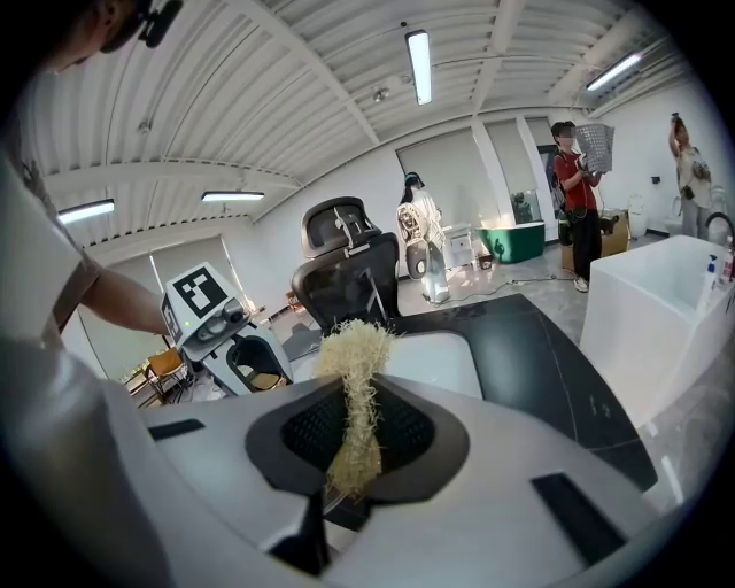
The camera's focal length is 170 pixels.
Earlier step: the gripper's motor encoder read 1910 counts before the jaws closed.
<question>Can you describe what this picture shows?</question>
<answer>A fisheye view from a gripper shows a pale, stringy, fibrous bundle between its dark jaws, with a black office chair, a white tub and several people in a bright room behind it.</answer>
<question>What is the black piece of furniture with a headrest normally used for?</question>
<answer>Sitting on, such as at a desk.</answer>
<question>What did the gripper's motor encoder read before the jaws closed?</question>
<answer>It read 1910 counts.</answer>
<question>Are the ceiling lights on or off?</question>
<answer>They are on.</answer>
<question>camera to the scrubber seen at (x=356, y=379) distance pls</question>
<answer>Around 0.09 m.</answer>
